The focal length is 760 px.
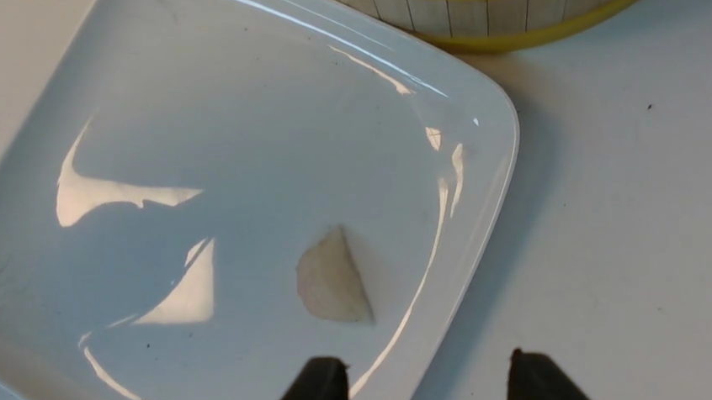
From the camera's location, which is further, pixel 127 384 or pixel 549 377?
pixel 127 384

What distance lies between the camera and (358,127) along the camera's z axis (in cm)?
38.8

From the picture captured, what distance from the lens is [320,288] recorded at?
14.74 inches

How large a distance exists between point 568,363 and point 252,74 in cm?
21.6

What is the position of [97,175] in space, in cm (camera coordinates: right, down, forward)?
(-13.5, -1.3, 41.0)

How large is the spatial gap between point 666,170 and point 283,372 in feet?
0.69

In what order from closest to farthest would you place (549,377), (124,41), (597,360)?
1. (549,377)
2. (597,360)
3. (124,41)

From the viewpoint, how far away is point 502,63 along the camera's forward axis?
387 mm

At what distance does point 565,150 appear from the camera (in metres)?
0.37

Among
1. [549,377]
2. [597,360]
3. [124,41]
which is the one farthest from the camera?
[124,41]

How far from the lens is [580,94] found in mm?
375

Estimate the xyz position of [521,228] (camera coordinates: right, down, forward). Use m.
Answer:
(0.080, 0.014, 0.367)

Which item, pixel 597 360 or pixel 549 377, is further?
pixel 597 360

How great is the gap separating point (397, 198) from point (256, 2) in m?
0.13

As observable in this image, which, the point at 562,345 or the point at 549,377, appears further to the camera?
the point at 562,345

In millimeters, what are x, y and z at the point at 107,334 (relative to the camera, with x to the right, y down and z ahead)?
(-125, 68, 392)

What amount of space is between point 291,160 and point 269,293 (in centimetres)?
6.9

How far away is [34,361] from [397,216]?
0.20 m

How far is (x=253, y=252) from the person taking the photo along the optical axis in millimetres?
385

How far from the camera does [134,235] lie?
0.40m

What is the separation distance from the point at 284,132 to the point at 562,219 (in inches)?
5.79

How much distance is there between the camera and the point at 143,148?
1.340 feet

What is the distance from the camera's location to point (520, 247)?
365 millimetres
